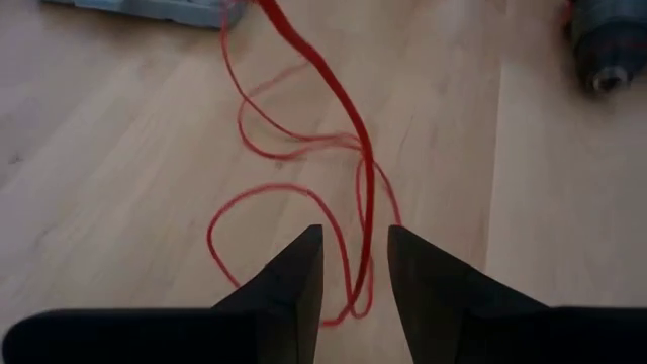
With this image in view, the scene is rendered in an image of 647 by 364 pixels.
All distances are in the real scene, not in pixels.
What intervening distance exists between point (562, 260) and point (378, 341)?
128 millimetres

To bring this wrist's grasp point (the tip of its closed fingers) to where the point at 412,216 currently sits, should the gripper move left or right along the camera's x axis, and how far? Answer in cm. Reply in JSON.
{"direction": "right", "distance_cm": 4.6}

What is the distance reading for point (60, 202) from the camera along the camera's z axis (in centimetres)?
20.3

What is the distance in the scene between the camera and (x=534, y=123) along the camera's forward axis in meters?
0.26

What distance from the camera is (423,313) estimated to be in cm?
7.7

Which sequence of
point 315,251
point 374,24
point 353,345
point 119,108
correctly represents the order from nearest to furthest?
1. point 315,251
2. point 353,345
3. point 119,108
4. point 374,24

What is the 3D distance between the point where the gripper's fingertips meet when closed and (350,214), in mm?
101

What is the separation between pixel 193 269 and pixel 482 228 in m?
0.18

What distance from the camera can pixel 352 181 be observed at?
0.22 m

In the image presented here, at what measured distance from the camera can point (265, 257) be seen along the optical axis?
7.62 inches

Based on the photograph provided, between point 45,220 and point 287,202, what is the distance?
14.6cm

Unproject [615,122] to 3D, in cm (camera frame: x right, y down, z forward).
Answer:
(23.5, -5.0, 26.3)

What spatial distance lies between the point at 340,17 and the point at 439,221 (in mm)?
217

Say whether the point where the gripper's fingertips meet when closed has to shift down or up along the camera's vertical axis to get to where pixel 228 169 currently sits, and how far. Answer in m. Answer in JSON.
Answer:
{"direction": "up", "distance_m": 0.030}

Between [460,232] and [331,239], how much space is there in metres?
0.08

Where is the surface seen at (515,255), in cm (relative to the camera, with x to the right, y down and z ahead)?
(11.8, 4.4, 20.2)

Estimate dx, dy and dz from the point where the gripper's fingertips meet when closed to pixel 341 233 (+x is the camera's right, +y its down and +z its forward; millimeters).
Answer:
(0, 11, 94)

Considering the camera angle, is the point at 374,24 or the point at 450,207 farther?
the point at 374,24

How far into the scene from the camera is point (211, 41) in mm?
285

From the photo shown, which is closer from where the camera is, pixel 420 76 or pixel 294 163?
pixel 294 163

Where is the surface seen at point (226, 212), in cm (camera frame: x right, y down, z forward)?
(-6.2, 1.8, 20.6)

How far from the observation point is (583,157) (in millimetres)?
243

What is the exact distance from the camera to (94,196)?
0.21 meters

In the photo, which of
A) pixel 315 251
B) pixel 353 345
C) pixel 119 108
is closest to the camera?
pixel 315 251

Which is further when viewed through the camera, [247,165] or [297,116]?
[297,116]

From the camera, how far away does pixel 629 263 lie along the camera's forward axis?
20.4 cm

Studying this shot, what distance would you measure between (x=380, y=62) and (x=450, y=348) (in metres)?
0.26
